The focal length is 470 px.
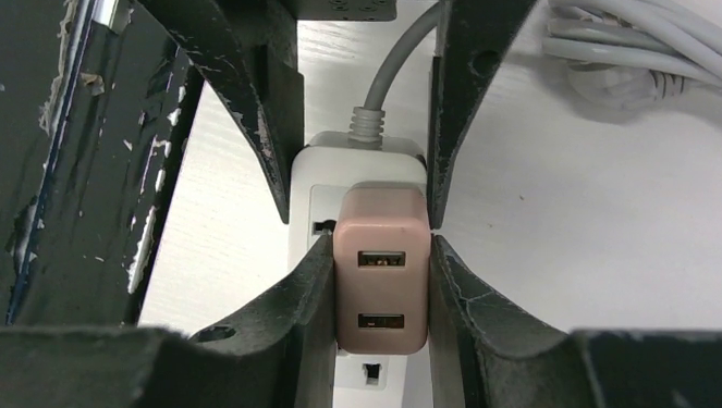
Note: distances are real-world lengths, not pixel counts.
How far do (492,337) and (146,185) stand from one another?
0.739 ft

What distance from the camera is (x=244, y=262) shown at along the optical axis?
0.25 meters

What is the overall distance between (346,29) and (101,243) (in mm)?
170

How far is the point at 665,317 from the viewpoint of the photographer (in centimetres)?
22.4

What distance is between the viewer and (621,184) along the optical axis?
22.4 cm

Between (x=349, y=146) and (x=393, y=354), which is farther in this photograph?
(x=349, y=146)

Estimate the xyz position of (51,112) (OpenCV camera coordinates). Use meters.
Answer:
(-0.160, -0.048, 0.251)

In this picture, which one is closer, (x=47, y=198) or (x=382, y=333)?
(x=382, y=333)

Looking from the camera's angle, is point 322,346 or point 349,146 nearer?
point 322,346

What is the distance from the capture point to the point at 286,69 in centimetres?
16.5

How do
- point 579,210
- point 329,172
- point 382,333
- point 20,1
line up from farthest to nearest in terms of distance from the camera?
point 20,1
point 579,210
point 329,172
point 382,333

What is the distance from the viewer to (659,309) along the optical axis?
0.22 m

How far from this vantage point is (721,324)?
22.1 centimetres

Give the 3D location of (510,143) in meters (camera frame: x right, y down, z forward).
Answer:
(0.074, -0.030, 0.229)

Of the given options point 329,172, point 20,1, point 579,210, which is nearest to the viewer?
point 329,172

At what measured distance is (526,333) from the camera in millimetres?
72

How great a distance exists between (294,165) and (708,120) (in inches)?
7.92

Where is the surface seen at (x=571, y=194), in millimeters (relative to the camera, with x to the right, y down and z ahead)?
(104, -5, 227)

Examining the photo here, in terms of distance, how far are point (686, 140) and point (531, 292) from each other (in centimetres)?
10.6

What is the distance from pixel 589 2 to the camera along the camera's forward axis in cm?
18.5

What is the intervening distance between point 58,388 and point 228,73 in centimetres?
10.8

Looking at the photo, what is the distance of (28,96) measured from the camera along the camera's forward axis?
9.95 inches
